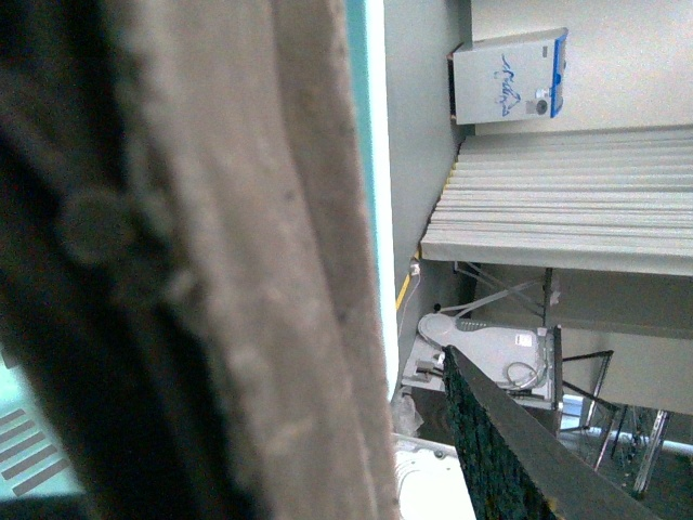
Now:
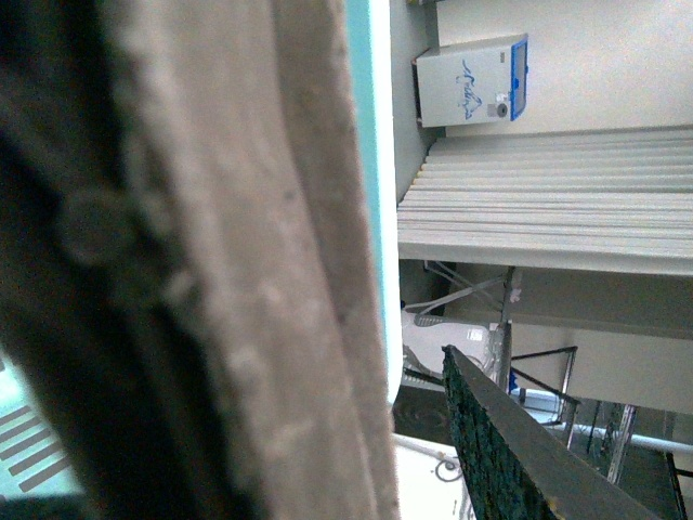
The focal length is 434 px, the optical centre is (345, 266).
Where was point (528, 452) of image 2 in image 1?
on the gripper
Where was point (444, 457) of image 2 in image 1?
hidden
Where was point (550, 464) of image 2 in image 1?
on the gripper
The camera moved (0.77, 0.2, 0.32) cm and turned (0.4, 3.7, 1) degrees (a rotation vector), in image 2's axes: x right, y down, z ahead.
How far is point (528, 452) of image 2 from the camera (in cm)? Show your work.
Same point in image 1: it moves with the camera, so can't triangulate
Estimated depth ≈ 6.6 cm
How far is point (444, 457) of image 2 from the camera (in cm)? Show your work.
Same point in image 1: hidden, so can't triangulate
Estimated depth ≈ 94.8 cm
